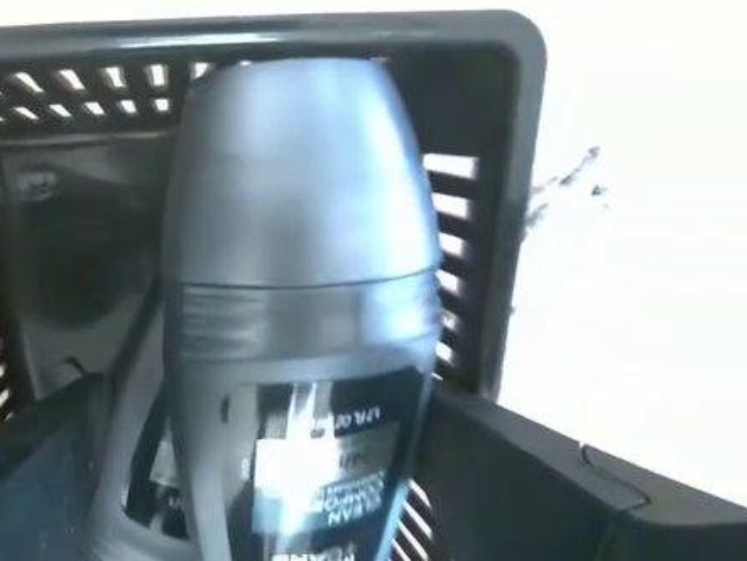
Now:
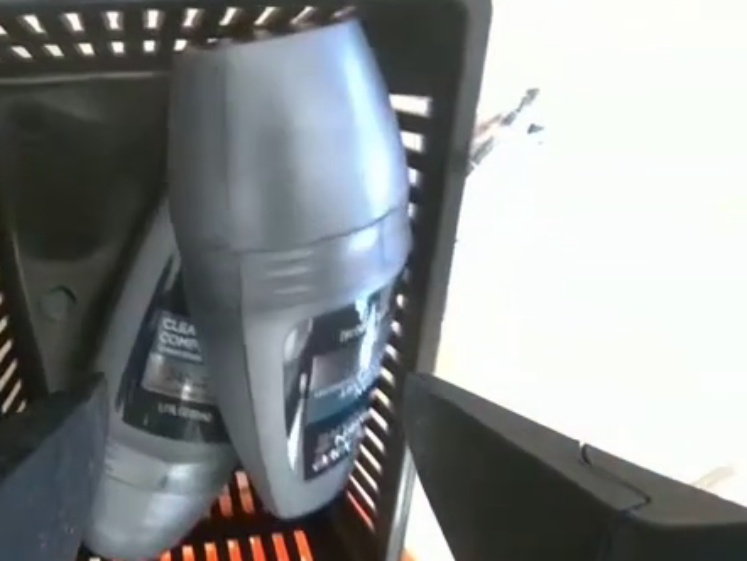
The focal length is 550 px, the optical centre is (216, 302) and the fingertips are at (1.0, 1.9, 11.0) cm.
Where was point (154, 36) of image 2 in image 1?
[164, 93]
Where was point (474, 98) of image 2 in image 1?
[527, 156]
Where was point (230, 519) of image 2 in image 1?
out of view
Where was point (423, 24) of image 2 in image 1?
[465, 76]
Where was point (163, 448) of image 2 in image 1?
[172, 550]
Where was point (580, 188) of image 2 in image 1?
[653, 256]
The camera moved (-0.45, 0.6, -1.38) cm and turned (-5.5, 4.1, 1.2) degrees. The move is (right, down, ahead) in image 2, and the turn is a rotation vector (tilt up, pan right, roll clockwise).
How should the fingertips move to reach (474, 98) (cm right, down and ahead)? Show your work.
Match in image 1: (527, 156)
Lens distortion: small
With the camera's turn undone = (527, 156) rotated by (5.5, -4.1, -1.2) degrees = (482, 98)
Disparity in x = 482 − 474 = 8 px, too small to triangulate
Depth ≈ 9.8 cm
Right of the camera = (x − centre x) × depth / focal length = (474 − 216) × 9.8 / 550 = 4.6 cm
Down from the camera = (y − centre y) × depth / focal length = (98 − 302) × 9.8 / 550 = -3.6 cm
Offset = (right, down, depth) − fingertips = (4.6, -3.6, 9.8) − (1.0, 1.9, 11.0) = (3.6, -5.5, -1.2) cm
Between the fingers? no
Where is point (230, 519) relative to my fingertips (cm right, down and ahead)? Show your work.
Match in image 1: out of view, so can't triangulate
Depth ≈ 16.7 cm
Right of the camera = (x − centre x) × depth / focal length = (230 − 216) × 16.7 / 550 = 0.4 cm
Down from the camera = (y − centre y) × depth / focal length = (519 − 302) × 16.7 / 550 = 6.6 cm
Offset = (right, down, depth) − fingertips = (0.4, 6.6, 16.7) − (1.0, 1.9, 11.0) = (-0.6, 4.7, 5.7) cm
Between the fingers? no
